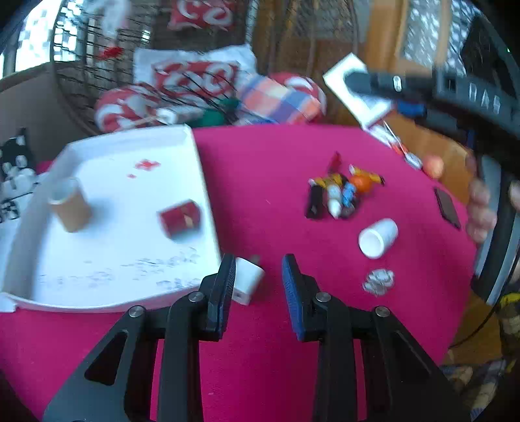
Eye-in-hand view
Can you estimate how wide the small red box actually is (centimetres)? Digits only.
2.6
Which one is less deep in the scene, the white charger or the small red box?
white charger
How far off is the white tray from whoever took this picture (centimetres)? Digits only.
16.6
